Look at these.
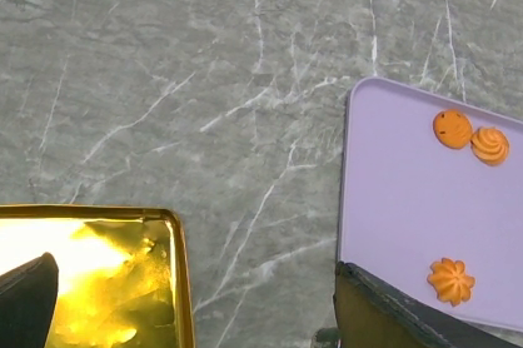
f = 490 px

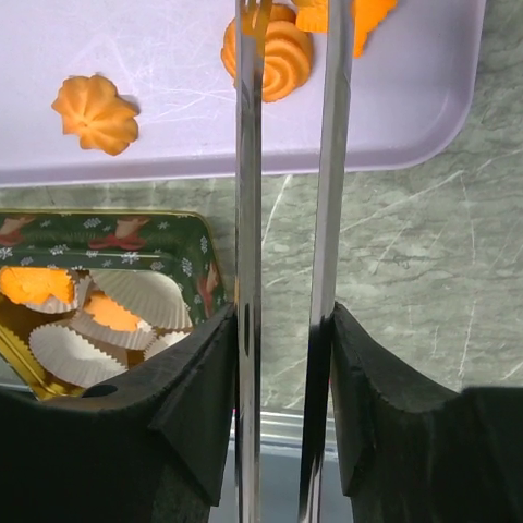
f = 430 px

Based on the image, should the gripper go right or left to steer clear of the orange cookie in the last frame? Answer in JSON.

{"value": "right"}

